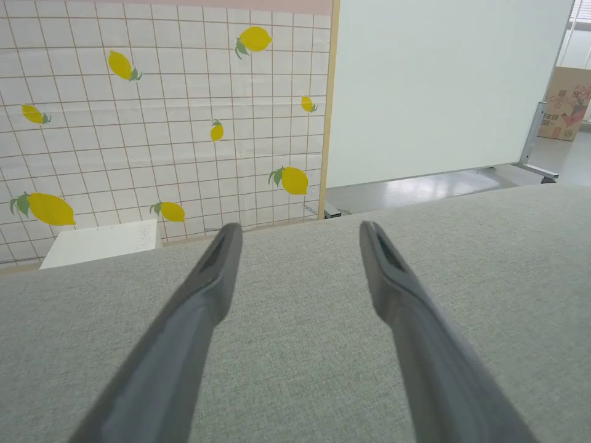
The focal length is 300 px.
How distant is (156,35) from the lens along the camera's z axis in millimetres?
577

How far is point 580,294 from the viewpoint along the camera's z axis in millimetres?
245

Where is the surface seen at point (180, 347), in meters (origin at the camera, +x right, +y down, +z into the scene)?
(-0.026, 0.029, 0.068)

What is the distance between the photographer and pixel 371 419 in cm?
15.7

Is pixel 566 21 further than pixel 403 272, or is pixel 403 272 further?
pixel 566 21

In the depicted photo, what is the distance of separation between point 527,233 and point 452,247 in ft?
0.333

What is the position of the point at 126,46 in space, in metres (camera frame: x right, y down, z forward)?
(-0.335, -0.347, 0.567)

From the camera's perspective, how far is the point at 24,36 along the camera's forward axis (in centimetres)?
49.9

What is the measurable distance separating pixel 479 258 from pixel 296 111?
0.590 meters

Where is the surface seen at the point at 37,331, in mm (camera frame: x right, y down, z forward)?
(-178, 76, 199)

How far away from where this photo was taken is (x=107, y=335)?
19.8 centimetres

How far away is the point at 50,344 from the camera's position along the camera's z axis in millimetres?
190

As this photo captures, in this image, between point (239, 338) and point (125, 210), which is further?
point (125, 210)

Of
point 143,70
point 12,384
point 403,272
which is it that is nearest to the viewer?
point 403,272

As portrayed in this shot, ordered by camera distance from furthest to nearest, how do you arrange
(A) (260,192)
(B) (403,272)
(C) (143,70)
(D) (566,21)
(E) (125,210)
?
(D) (566,21), (A) (260,192), (E) (125,210), (C) (143,70), (B) (403,272)

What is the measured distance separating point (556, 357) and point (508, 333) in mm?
28

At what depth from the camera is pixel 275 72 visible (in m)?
0.695

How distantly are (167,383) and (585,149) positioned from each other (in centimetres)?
276.8

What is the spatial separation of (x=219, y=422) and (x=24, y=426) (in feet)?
0.324

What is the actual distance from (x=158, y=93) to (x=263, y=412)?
0.662 m

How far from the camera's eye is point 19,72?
0.521 metres

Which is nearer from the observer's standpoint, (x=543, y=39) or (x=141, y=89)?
(x=141, y=89)

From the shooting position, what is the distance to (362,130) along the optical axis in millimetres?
1054
